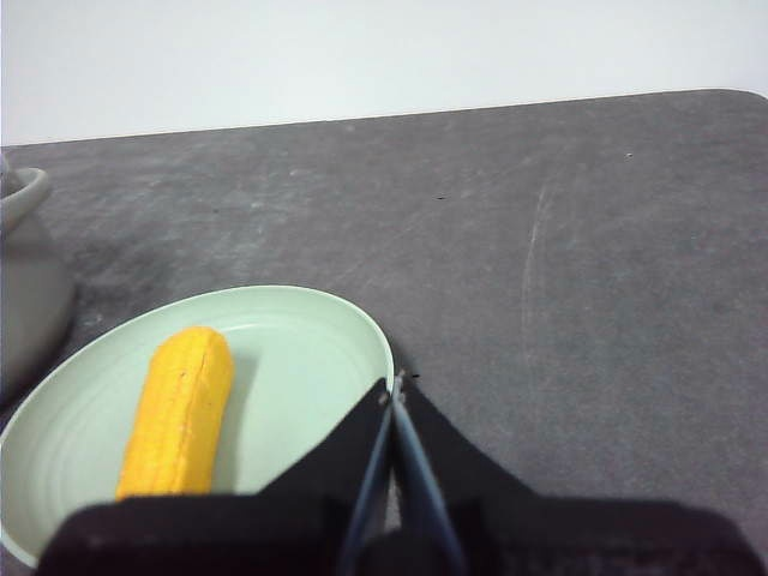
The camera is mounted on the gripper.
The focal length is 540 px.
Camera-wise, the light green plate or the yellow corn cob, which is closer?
yellow corn cob
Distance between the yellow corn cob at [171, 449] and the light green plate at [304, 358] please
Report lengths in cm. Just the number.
11
